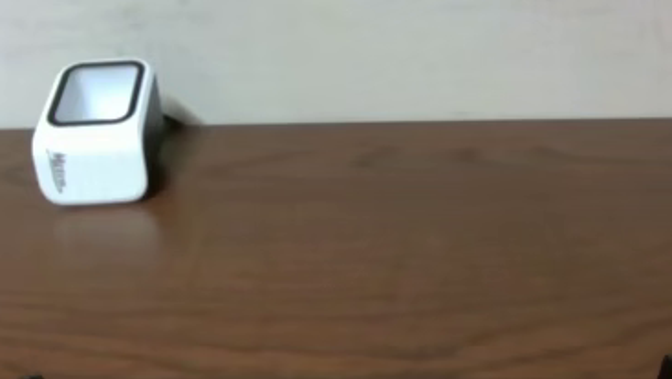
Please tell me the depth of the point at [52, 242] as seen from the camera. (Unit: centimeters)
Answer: 44.6 centimeters.
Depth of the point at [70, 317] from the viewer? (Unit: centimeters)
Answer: It's roughly 37.1 centimeters from the lens.
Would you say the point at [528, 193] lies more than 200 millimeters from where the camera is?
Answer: yes
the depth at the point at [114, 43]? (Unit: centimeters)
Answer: 56.6 centimeters.
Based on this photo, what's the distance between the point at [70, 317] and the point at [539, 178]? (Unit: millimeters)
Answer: About 374 millimeters.
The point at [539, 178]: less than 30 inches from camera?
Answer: yes
